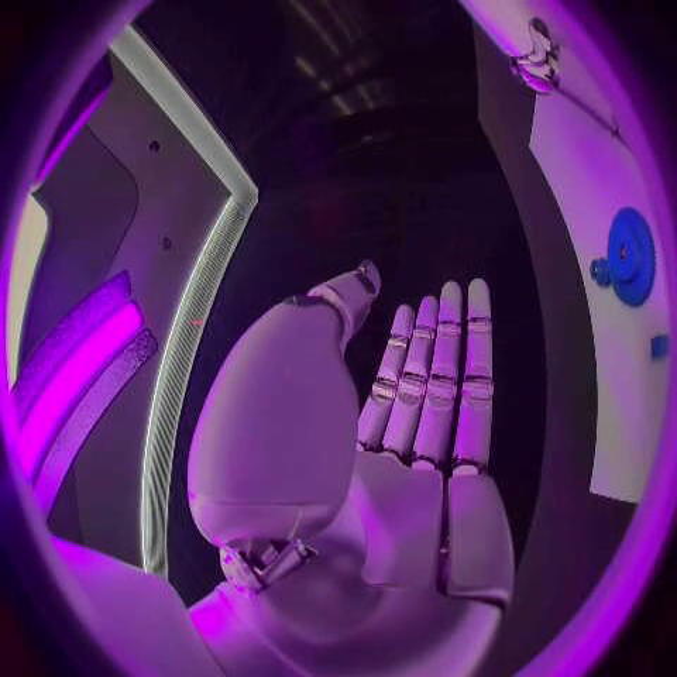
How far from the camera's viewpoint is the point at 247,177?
1523 millimetres

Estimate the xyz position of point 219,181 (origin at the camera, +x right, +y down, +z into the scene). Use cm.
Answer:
(-120.2, -125.2, 141.2)

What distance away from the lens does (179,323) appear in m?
1.323

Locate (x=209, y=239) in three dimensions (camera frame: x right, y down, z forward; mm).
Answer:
(-1275, -779, 1497)

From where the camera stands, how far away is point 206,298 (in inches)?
57.23

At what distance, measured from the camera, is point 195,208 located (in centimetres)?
129.6

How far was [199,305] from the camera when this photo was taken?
4.655 feet

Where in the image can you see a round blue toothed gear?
(631, 254)

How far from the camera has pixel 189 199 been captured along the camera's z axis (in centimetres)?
122.5

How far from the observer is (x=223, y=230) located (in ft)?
4.944

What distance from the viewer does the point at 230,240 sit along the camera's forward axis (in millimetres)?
1543
